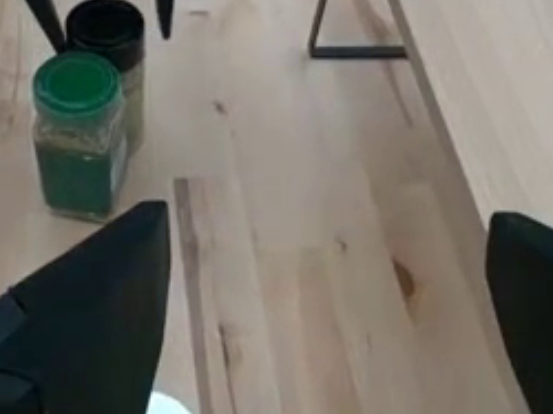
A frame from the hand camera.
1. Hey, how wide's the green-lidded oregano jar at column 78, row 129?
Options: 8 centimetres | 5 centimetres
5 centimetres
2. width of the round green lid?
Options: 4 centimetres | 9 centimetres
4 centimetres
3. What is the depth value of the dark-lidded spice jar at column 102, row 21?
Options: 41 centimetres | 24 centimetres
41 centimetres
